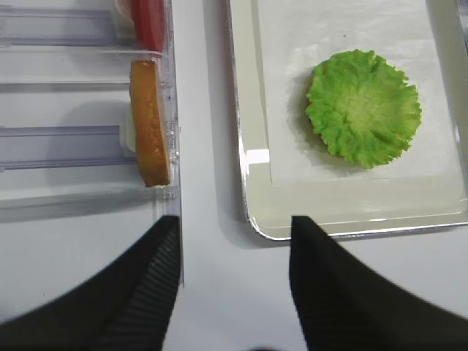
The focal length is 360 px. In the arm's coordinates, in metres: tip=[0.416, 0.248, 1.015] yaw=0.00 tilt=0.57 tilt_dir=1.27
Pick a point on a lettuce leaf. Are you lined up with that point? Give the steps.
Lettuce leaf: at (364, 111)
Spot straight below the gripper: (190, 228)
Error right in the picture ≈ 0.164 m
Error up in the picture ≈ 0.109 m
Picture right, in the arm's axes = (cos(yaw), sin(yaw)) = (cos(0.00), sin(0.00)) = (1.000, 0.000)
Picture up, in the arm's axes = (-sin(yaw), cos(yaw)) = (0.000, 1.000)
Move = error right × picture right + error up × picture up = 0.164 × (1.000, 0.000) + 0.109 × (0.000, 1.000) = (0.164, 0.109) m
Target = tip + move = (0.416, 0.248) + (0.164, 0.109) = (0.580, 0.357) m
Distance to move = √(0.164² + 0.109²) = 0.197 m
Lined up (within 0.02 m)? 0.197 ≥ 0.02, so no
